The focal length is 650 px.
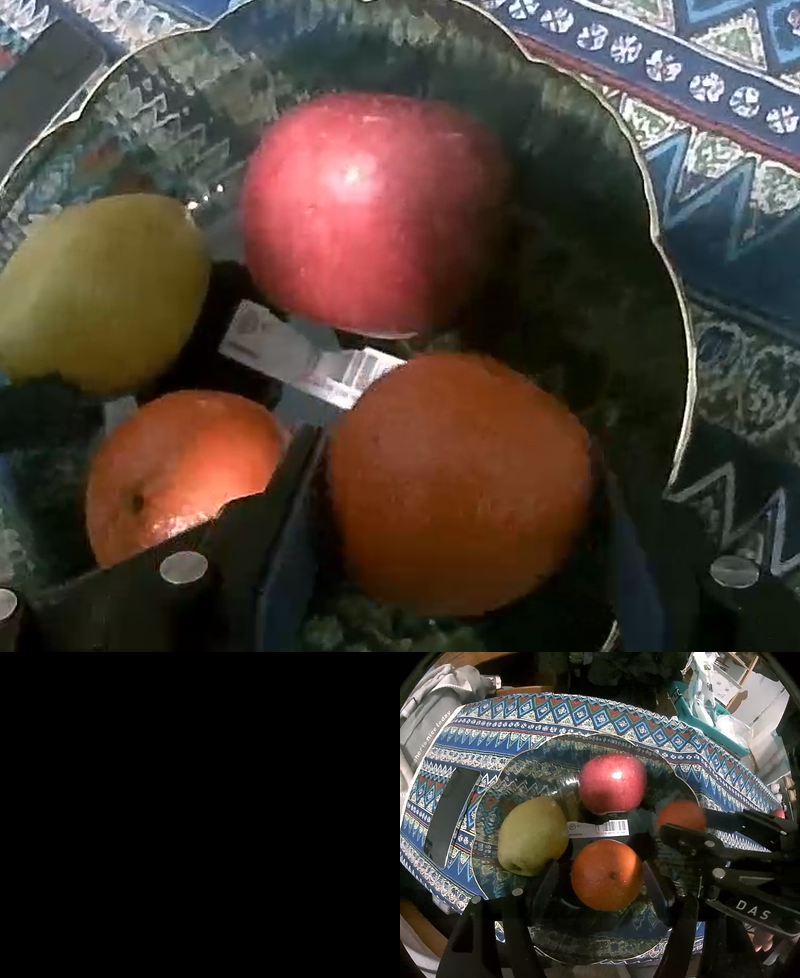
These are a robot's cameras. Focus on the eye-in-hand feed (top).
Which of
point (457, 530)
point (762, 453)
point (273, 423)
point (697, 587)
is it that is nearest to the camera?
point (697, 587)

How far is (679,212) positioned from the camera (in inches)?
6.91

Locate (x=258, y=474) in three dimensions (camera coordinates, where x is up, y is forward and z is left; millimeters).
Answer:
(-36, 152, 34)

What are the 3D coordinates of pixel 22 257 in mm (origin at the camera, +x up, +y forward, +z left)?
(20, 185, 122)

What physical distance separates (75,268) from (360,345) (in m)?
0.091

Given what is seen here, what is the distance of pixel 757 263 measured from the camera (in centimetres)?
15.8

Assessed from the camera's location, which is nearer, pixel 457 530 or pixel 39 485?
pixel 457 530

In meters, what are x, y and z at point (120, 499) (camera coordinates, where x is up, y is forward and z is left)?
(-0.043, 0.149, 0.070)

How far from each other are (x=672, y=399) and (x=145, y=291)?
147 millimetres

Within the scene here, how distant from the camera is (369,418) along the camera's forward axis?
0.355ft

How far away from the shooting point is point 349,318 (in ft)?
0.534

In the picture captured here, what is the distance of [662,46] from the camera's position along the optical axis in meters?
0.191

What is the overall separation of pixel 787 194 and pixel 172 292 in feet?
0.605

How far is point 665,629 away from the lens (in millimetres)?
70

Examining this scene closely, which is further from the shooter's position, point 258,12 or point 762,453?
point 258,12

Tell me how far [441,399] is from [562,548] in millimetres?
32

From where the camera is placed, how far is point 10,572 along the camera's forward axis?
0.205 m

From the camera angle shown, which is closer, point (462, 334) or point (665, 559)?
point (665, 559)

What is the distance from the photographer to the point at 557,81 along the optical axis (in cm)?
15.1

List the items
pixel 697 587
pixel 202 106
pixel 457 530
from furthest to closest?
1. pixel 202 106
2. pixel 457 530
3. pixel 697 587

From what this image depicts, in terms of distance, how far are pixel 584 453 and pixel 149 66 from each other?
208mm

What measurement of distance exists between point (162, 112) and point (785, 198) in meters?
0.245

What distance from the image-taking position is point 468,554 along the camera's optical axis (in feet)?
0.319
